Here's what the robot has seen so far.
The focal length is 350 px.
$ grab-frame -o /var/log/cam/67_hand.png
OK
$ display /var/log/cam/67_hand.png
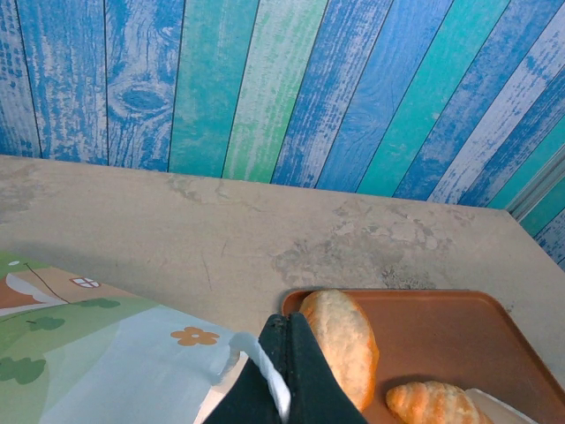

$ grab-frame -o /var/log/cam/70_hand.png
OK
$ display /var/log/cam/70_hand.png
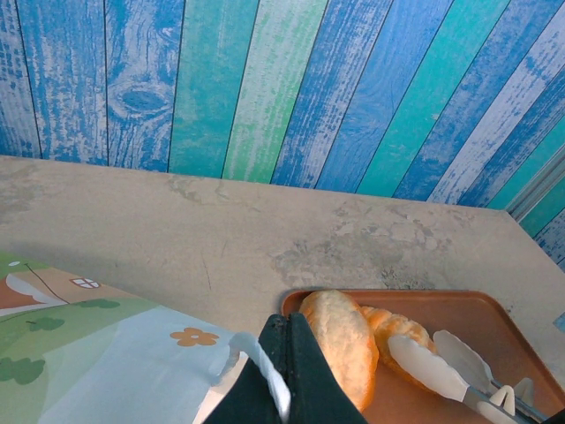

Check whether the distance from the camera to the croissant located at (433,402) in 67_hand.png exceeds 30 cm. Yep
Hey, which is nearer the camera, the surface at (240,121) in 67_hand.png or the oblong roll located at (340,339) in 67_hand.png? The oblong roll located at (340,339) in 67_hand.png
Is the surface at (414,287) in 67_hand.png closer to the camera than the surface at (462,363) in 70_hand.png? Nope
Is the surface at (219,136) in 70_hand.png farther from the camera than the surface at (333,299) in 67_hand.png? Yep
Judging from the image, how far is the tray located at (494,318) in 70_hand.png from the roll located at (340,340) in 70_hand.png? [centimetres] 32.7 cm
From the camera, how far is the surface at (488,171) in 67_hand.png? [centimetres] 77.8 cm
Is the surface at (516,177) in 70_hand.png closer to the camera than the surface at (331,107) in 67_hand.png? Nope
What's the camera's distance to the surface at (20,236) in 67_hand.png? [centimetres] 41.3 cm
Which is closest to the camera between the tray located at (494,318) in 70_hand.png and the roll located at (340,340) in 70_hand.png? The roll
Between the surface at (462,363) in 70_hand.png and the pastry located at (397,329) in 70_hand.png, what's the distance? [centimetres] 7.7 cm
